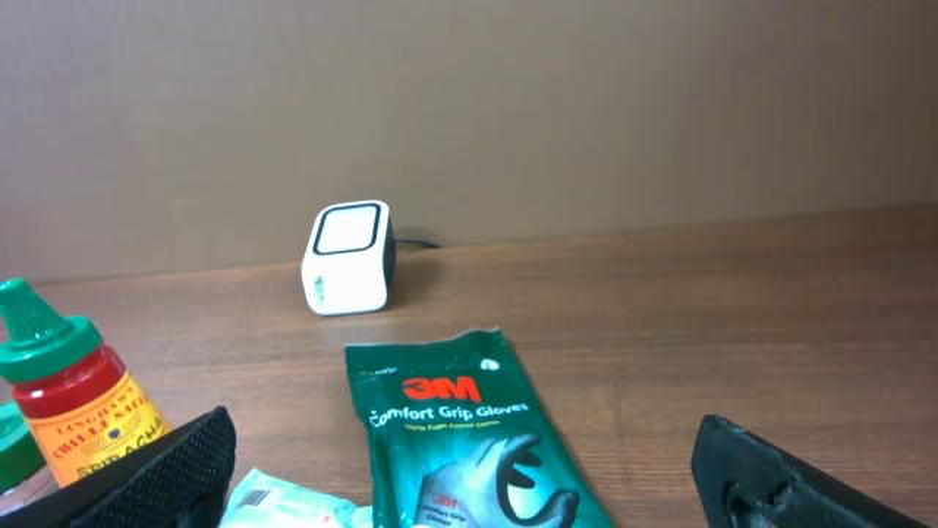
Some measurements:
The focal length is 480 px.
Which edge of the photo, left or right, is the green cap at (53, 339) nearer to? Left
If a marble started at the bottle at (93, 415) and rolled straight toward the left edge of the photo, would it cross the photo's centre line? No
